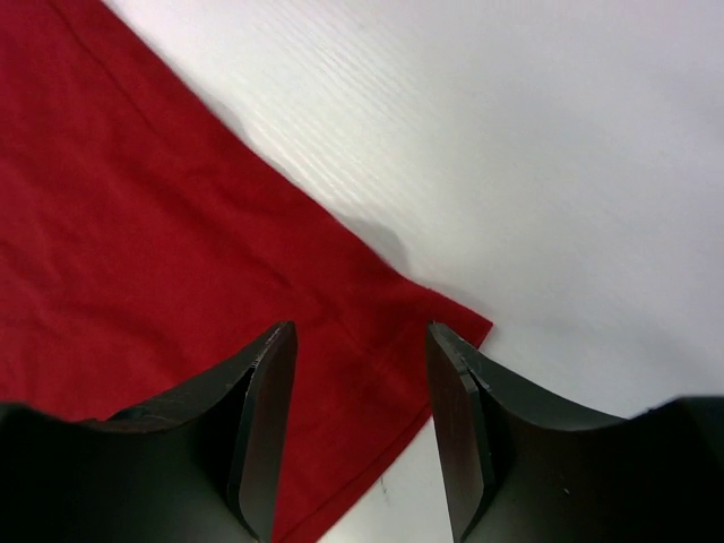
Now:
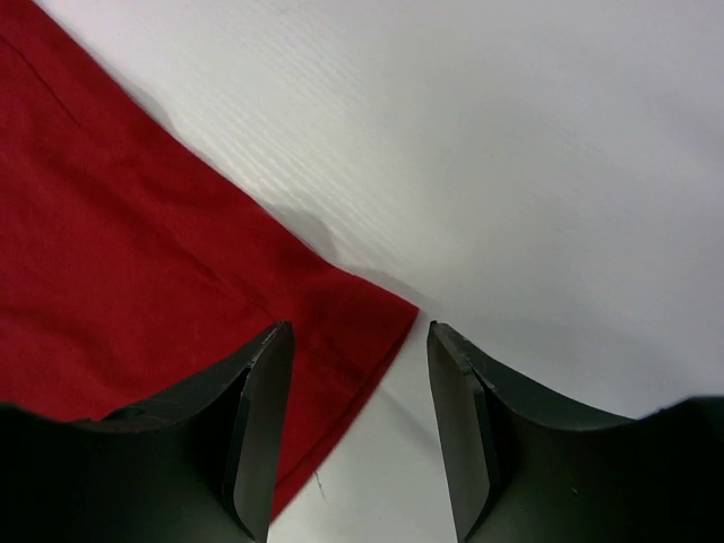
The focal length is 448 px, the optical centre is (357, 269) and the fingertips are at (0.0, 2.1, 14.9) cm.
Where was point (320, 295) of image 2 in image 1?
[393, 306]
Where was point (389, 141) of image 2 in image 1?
[462, 157]
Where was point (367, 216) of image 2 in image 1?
[439, 230]
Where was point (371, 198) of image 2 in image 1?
[443, 212]
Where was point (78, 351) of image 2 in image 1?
[150, 350]
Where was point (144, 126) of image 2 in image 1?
[219, 136]
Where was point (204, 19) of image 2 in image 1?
[282, 35]
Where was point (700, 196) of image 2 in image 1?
out of view
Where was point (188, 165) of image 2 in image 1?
[262, 175]
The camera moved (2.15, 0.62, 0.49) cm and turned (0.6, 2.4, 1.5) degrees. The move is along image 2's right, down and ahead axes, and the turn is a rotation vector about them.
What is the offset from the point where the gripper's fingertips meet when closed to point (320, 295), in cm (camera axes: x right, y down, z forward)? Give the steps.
Match in image 1: (393, 306)
Lens distortion: small
Corrected for the turn = (393, 306) rotated by (-0.6, -2.4, -1.5) degrees = (375, 310)
Shift in x = 375 − 320 = 55 px
Pixels from centre = 375 − 357 = 18 px
Depth = (focal length × move right − pixels from centre × move ahead) / shift = (448 × 2.15 − 18 × 0.49) / 55 = (963.2 − 8.82) / 55 = 954.38 / 55 = 17.4 cm
Right of the camera = (x − centre x) × depth / focal length = (320 − 357) × 17.4 / 448 = -1.4 cm
Down from the camera = (y − centre y) × depth / focal length = (295 − 269) × 17.4 / 448 = 1.0 cm
From the fingertips = (right, down, depth) − fingertips = (-1.4, 1.0, 17.4) − (0.0, 2.1, 14.9) = (-1.4, -1.1, 2.5) cm
Between the fingers? no
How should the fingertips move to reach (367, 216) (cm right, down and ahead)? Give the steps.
Match in image 1: (439, 230)
Lens distortion: small
Corrected for the turn = (439, 230) rotated by (-0.6, -2.4, -1.5) degrees = (419, 233)
Shift in x = 419 − 367 = 52 px
Pixels from centre = 419 − 357 = 62 px
Depth = (focal length × move right − pixels from centre × move ahead) / shift = (448 × 2.15 − 62 × 0.49) / 52 = (963.2 − 30.38) / 52 = 932.82 / 52 = 17.9 cm
Right of the camera = (x − centre x) × depth / focal length = (367 − 357) × 17.9 / 448 = 0.4 cm
Down from the camera = (y − centre y) × depth / focal length = (216 − 269) × 17.9 / 448 = -2.1 cm
From the fingertips = (right, down, depth) − fingertips = (0.4, -2.1, 17.9) − (0.0, 2.1, 14.9) = (0.4, -4.2, 3.0) cm
Between the fingers? no
